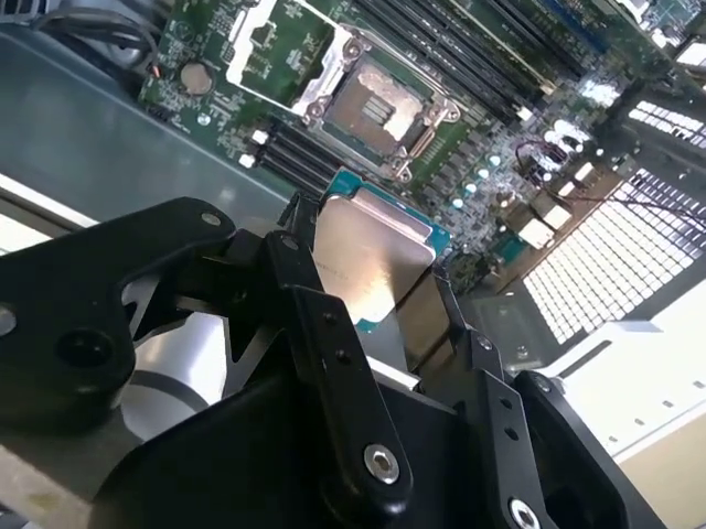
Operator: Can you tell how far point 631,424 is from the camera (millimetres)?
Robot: 536
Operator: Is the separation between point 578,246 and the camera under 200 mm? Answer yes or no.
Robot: no
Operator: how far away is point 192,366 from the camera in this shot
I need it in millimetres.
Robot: 369
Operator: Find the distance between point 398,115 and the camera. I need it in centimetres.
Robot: 30.7
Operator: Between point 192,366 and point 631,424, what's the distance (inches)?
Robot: 20.6
